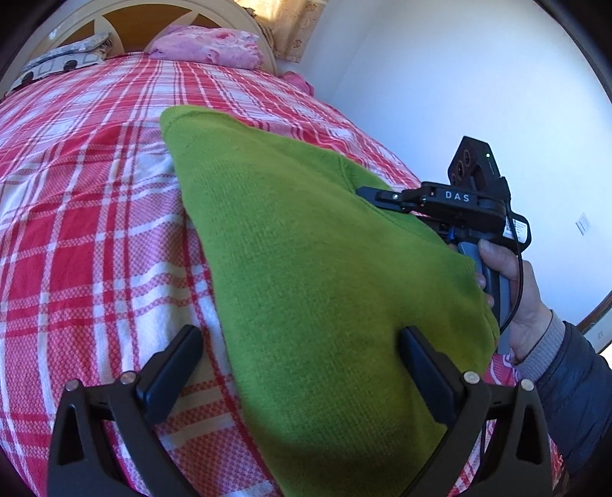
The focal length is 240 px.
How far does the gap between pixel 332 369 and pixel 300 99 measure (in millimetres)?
739

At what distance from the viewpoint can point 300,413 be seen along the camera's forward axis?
74 mm

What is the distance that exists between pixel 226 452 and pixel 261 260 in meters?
0.090

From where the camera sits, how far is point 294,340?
8.4 cm

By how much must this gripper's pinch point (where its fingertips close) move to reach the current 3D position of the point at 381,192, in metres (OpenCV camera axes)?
(0.080, -0.100, 0.077)

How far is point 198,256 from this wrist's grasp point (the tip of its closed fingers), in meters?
0.072

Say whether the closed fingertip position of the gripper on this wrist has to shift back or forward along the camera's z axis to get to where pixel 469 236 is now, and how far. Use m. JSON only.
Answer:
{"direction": "forward", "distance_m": 0.044}

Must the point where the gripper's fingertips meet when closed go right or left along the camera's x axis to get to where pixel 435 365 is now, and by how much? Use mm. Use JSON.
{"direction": "right", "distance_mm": 53}

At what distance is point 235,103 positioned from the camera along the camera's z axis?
0.364 m

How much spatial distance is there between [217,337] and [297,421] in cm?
5.9

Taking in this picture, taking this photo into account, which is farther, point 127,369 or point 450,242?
point 450,242

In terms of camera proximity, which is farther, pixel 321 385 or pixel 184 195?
pixel 184 195

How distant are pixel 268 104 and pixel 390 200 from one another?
0.396 metres

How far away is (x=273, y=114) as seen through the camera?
0.384 metres

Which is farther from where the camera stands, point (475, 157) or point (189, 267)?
point (475, 157)

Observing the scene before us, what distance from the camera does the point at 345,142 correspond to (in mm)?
394

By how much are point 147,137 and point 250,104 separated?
10.89 inches

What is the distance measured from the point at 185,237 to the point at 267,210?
0.223 feet

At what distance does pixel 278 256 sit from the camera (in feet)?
0.316

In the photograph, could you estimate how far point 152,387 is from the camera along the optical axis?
0.060 meters

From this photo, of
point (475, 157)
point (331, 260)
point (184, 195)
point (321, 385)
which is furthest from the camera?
point (475, 157)

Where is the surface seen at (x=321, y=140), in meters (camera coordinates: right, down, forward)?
(0.039, -0.205, 0.358)

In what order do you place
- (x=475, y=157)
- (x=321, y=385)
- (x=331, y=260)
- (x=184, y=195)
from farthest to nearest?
(x=475, y=157), (x=184, y=195), (x=331, y=260), (x=321, y=385)

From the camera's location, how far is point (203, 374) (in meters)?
0.095

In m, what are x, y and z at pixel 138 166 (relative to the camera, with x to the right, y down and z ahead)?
(-0.141, -0.084, 0.159)

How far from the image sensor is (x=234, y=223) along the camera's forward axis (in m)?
0.102

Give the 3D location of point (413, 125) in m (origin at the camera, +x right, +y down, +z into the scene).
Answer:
(0.745, -0.883, 1.204)
